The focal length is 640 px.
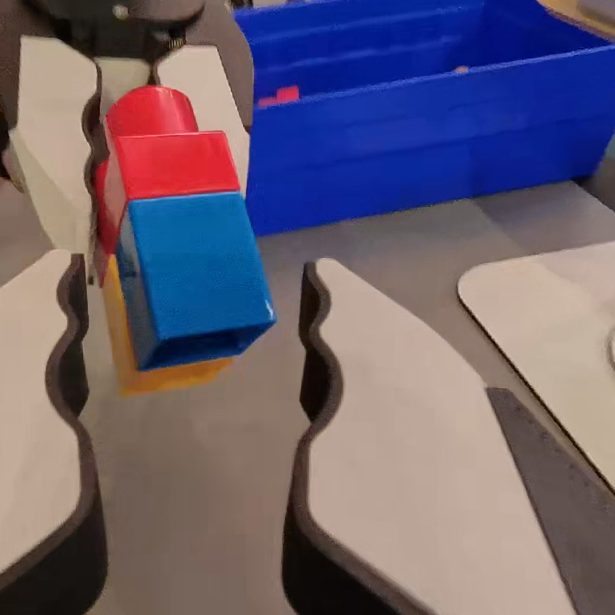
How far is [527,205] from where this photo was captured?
0.493 metres

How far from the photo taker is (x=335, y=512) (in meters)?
0.076

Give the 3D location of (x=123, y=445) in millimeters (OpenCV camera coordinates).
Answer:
(-94, 68, 312)

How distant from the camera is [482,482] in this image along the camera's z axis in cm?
8.3

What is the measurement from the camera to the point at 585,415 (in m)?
0.336

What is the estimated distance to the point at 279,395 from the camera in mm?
342

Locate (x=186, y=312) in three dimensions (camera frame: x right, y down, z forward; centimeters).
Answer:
(-3.0, 0.1, 15.1)

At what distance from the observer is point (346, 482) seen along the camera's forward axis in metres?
0.080

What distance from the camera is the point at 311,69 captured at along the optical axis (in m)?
0.590

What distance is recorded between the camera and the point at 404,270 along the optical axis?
43.0 cm

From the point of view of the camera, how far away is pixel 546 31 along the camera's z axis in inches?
21.52
